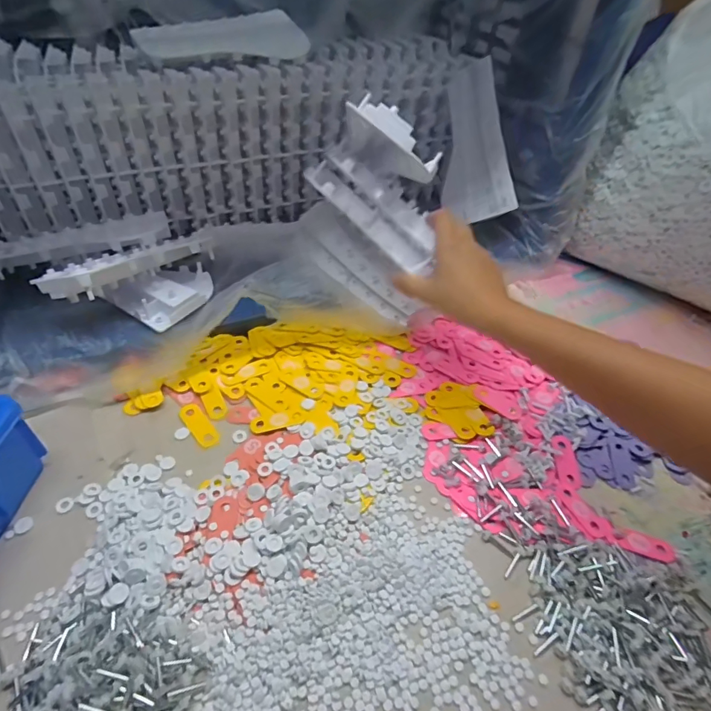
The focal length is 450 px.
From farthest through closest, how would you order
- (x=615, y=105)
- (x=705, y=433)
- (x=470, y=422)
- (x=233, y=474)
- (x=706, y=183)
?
(x=615, y=105) → (x=706, y=183) → (x=470, y=422) → (x=233, y=474) → (x=705, y=433)

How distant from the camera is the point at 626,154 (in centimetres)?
66.7

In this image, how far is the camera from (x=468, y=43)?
2.531 feet

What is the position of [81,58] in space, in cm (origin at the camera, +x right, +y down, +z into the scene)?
(-38.1, -41.3, 63.0)

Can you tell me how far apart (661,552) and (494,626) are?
0.184 m

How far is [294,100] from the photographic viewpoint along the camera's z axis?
67.1 cm

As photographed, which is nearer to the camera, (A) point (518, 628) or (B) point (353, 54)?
(A) point (518, 628)

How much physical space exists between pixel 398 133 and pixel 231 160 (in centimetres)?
32.8

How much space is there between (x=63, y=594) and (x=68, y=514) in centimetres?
7.6

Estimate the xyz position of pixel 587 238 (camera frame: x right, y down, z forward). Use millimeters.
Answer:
(377, -190, 736)

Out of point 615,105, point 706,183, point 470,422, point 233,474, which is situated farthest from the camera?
point 615,105

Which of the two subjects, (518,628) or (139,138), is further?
(139,138)

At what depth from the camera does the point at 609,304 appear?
2.333ft

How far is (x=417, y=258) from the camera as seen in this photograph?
53.2 centimetres

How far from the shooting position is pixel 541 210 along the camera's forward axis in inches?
28.44

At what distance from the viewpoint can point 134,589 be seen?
0.378 metres

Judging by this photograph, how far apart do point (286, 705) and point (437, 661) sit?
12.1cm

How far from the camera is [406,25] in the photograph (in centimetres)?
81.5

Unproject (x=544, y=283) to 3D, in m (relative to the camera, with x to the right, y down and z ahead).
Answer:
(0.304, -0.116, 0.728)

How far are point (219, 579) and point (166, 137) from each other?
1.890ft

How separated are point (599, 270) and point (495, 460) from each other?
18.30 inches

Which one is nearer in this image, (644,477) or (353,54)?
(644,477)

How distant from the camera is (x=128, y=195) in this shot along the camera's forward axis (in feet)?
2.203
